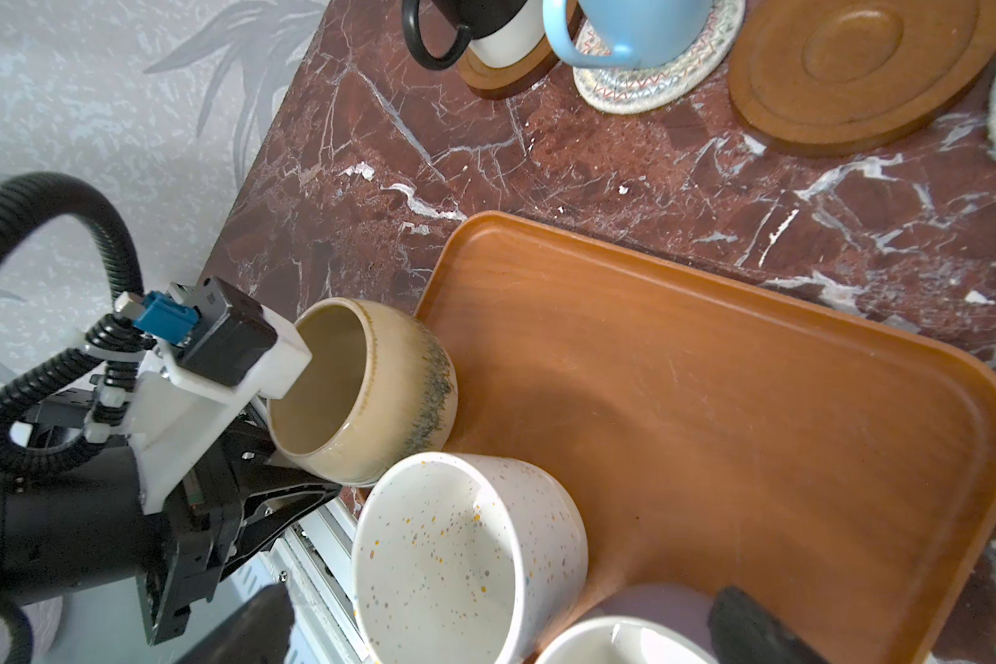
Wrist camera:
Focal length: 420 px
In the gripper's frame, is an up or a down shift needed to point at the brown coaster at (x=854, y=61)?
Up
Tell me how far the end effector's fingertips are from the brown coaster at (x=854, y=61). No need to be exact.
29 centimetres
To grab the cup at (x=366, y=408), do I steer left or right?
Left
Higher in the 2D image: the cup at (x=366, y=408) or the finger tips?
The cup at (x=366, y=408)
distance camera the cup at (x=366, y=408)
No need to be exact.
21 centimetres
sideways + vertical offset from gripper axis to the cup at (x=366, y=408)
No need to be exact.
Left: 6 centimetres; down: 3 centimetres
